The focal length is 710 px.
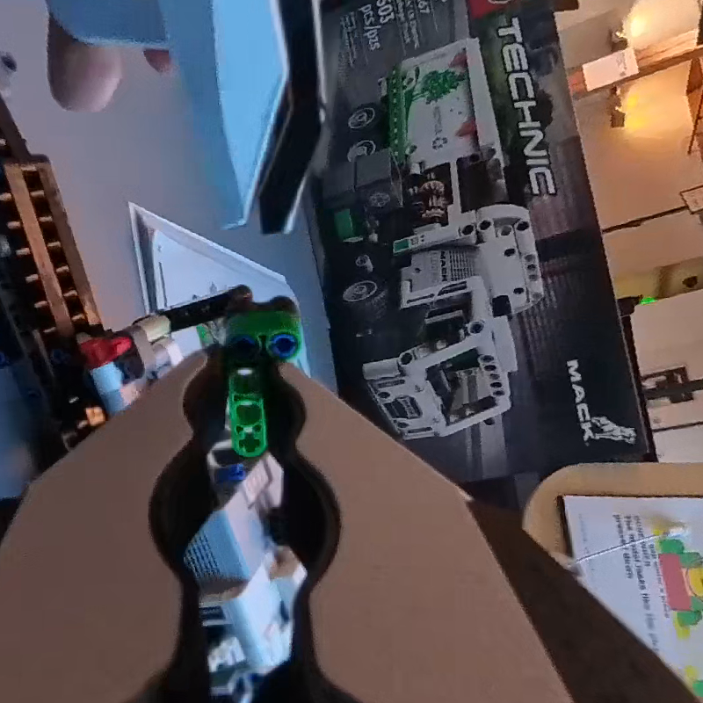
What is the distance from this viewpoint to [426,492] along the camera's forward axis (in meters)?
0.098

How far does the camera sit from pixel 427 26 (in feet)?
1.742

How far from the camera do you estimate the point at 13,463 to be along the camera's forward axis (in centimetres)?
20.5

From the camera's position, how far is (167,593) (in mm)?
76

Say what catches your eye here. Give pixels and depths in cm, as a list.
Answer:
- lego box [461,234]: 51.8 cm

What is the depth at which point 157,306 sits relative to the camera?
0.999ft

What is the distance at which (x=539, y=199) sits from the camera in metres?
0.505

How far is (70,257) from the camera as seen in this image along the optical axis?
0.221m

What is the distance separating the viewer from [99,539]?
0.083 metres
